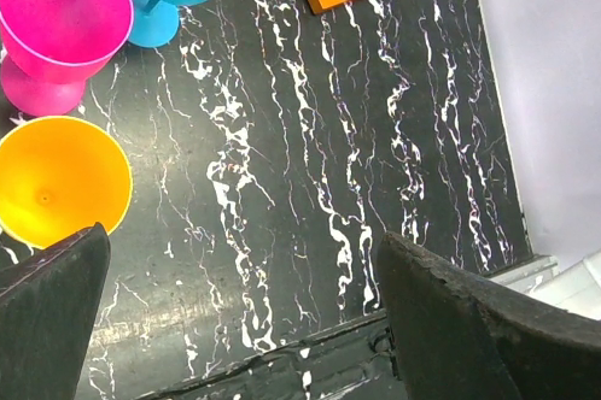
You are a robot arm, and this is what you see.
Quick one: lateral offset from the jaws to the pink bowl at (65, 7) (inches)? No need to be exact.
It comes to 5 inches left.
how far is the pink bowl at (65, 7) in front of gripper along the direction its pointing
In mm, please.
247 millimeters more.
